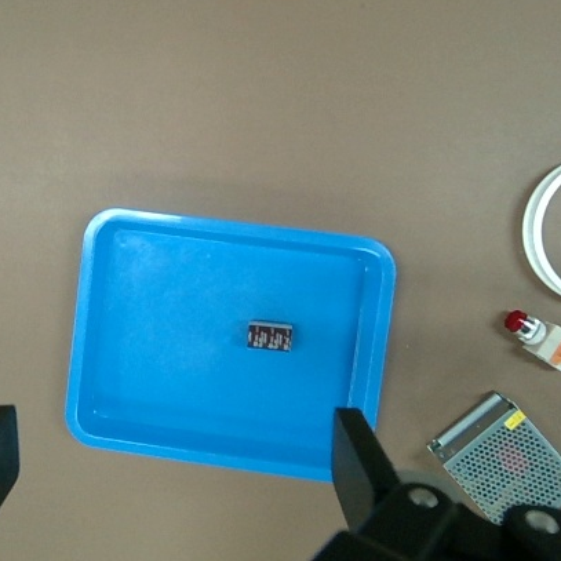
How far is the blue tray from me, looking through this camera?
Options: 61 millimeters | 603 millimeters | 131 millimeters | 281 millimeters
603 millimeters
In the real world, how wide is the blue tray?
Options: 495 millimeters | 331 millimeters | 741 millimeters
331 millimeters
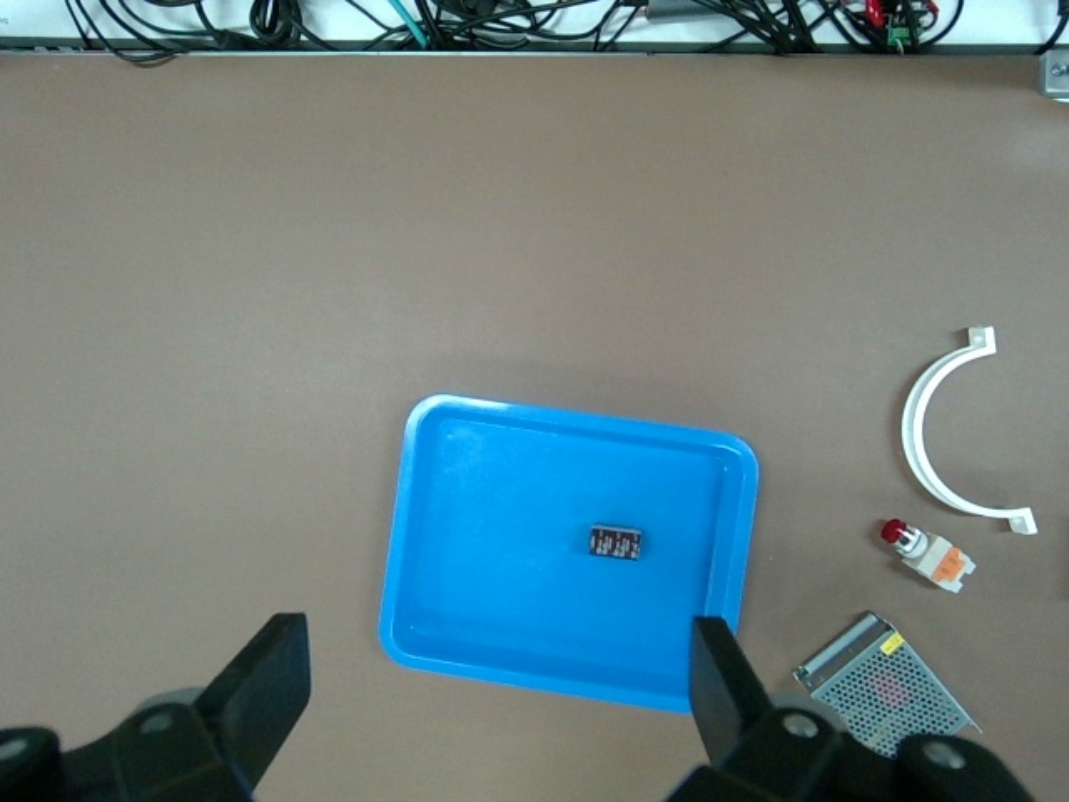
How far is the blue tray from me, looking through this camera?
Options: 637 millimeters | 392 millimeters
637 millimeters
